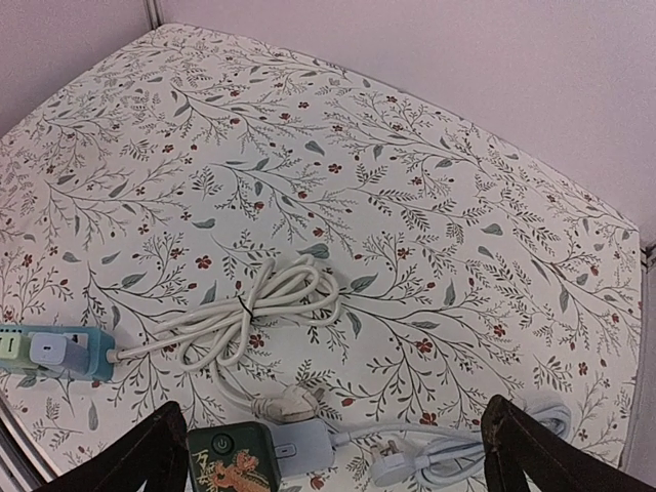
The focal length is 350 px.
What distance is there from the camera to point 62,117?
1.571 ft

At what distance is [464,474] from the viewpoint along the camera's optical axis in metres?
0.237

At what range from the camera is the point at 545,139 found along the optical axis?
463 mm

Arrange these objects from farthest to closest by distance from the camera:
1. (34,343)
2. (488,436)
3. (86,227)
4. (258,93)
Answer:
(258,93) > (86,227) > (34,343) > (488,436)

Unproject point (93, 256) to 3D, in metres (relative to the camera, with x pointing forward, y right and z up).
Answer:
(0.346, -0.277, -0.015)

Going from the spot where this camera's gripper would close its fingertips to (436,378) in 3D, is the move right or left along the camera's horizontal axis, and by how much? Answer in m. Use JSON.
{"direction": "right", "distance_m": 0.101}

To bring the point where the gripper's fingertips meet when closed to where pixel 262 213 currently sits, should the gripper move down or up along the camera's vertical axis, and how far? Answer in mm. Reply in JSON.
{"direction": "up", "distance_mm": 87}

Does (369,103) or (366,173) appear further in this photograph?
(369,103)

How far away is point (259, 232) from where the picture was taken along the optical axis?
1.250 feet

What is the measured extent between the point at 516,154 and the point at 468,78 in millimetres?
142

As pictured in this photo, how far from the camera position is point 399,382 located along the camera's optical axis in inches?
12.05

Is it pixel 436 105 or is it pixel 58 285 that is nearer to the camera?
pixel 58 285

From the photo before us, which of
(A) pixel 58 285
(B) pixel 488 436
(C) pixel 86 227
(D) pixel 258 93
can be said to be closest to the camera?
(B) pixel 488 436

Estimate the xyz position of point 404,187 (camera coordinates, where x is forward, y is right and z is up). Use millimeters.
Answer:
(432, 94, 72)

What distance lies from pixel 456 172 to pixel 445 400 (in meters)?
0.301

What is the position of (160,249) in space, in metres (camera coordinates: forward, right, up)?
(0.359, -0.189, -0.007)

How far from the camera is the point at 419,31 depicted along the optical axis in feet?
1.483

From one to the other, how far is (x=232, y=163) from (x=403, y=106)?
0.947ft

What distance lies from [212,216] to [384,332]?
0.752 feet

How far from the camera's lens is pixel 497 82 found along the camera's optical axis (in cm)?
44.5

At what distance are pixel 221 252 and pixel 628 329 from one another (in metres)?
0.535

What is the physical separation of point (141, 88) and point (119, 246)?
33.6cm

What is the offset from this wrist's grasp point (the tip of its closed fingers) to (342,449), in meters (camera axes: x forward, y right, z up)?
(0.178, 0.010, -0.128)

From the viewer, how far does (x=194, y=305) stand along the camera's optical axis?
1.082 ft

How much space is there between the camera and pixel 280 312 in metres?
0.311

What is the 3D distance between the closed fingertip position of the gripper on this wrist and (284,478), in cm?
22.2
